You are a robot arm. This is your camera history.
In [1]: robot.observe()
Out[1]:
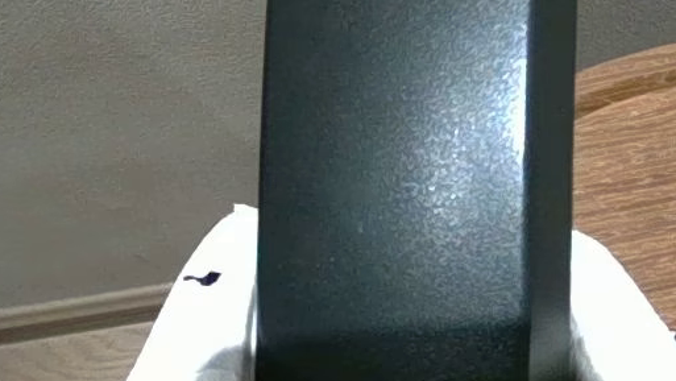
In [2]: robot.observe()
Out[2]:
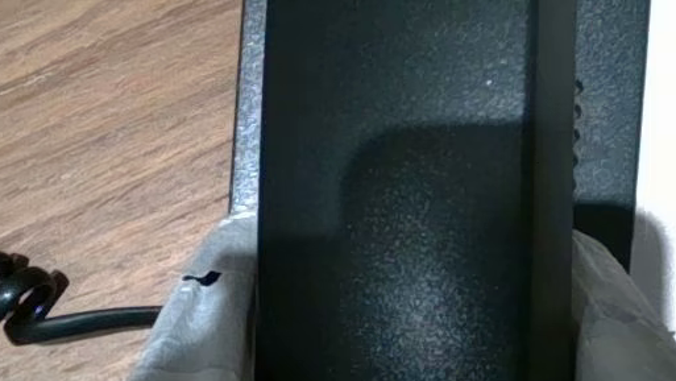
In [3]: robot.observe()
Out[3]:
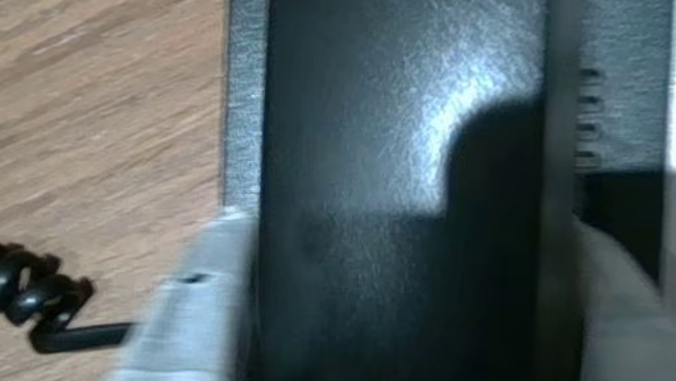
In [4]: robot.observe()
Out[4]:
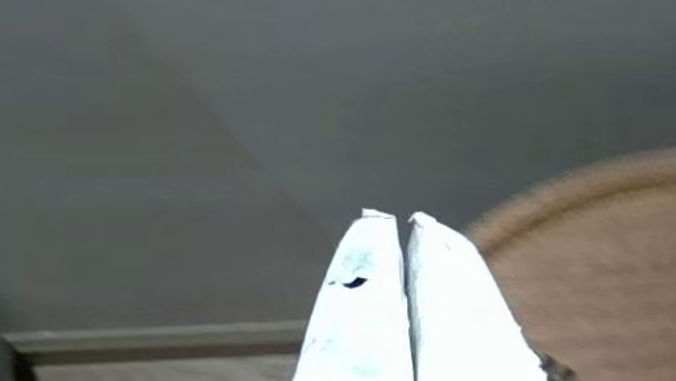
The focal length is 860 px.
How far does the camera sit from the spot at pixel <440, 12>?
Roughly 45.6 cm.
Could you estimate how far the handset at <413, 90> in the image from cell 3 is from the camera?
Roughly 9.4 cm.
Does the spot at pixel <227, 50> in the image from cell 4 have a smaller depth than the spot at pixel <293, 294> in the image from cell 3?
Nope.
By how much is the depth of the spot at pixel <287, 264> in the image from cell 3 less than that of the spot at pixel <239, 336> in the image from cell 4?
83.9 cm.
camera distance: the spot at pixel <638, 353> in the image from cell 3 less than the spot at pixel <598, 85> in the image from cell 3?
Yep.
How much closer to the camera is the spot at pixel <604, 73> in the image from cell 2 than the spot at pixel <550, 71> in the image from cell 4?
36.3 cm.
